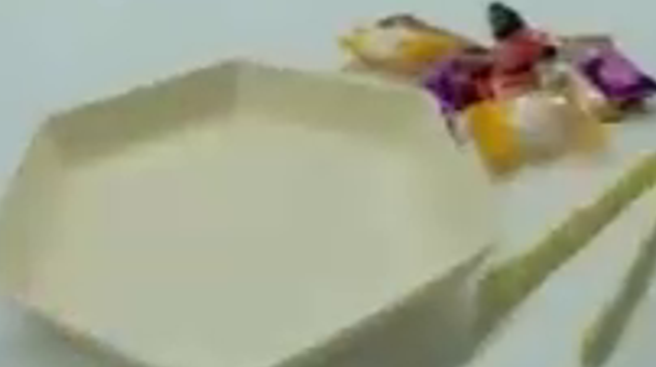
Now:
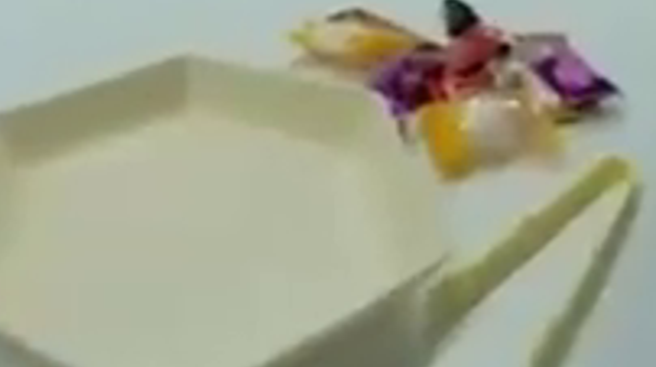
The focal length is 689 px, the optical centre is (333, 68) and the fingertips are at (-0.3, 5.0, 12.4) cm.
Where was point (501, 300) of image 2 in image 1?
[548, 291]
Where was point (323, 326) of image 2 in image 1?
[369, 313]
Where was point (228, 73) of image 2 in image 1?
[279, 76]
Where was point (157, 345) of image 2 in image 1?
[205, 333]
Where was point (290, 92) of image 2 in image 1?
[340, 94]
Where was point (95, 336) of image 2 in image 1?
[145, 324]
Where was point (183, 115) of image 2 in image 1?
[233, 117]
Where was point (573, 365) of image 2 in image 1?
[623, 352]
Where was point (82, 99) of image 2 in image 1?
[134, 101]
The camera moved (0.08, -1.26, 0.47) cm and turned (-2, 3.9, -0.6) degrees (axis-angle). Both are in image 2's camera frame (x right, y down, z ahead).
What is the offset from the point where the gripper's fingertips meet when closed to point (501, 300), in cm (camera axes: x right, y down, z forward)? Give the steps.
Same point in image 1: (548, 291)
Lens distortion: significant, but it mostly cancels in the depth
Without the rotation = (548, 291) rotated by (2, -3.9, 0.6) degrees = (493, 263)
Parallax in y = 263 − 300 = -37 px
Pixels from centre = 263 − 68 = 195 px
Depth = (focal length × move down − pixels from centre × move ahead) / parallax = (689 × (-1.26) − 195 × 0.47) / (-37) = (-868.14 − 91.65) / (-37) = -959.79 / (-37) = 25.9 cm
Right of the camera ≈ 6.7 cm
Down from the camera ≈ 9.3 cm
Offset = (right, down, depth) − fingertips = (6.7, 9.3, 25.9) − (-0.3, 5.0, 12.4) = (7.0, 4.3, 13.5) cm
Would the fingertips close on that exact spot? no
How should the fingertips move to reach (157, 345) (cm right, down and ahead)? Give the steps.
Same point in image 1: (205, 333)
Lens distortion: too large to triangulate
Depth by eye ≈ 23.2 cm
Right of the camera ≈ -6.5 cm
Down from the camera ≈ 10.2 cm
Offset = (right, down, depth) − fingertips = (-6.5, 10.2, 23.2) − (-0.3, 5.0, 12.4) = (-6.2, 5.2, 10.8) cm
Would the fingertips close on that exact spot? no
